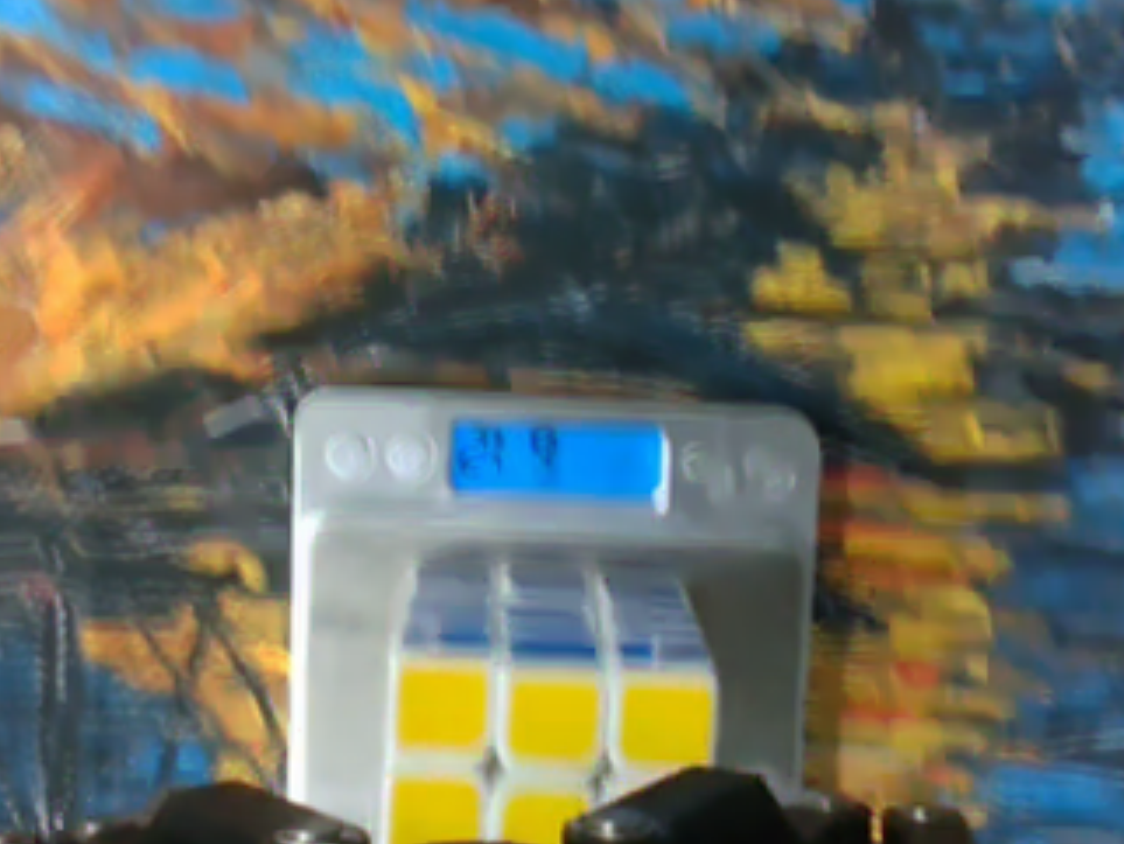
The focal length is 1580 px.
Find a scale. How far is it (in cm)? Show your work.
Location: (558, 544)
Edges: (291, 617), (806, 627)
Apparent span = sqrt((806 - 291)**2 + (627 - 617)**2) = 515 px
Real span ~ 10.4 cm
Distance = focal length * real span / apparent span = 1580 * 10.4 / 515 = 31.9 cm
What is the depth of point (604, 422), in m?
0.317
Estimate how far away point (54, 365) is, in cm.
32.4
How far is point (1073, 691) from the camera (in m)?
0.330
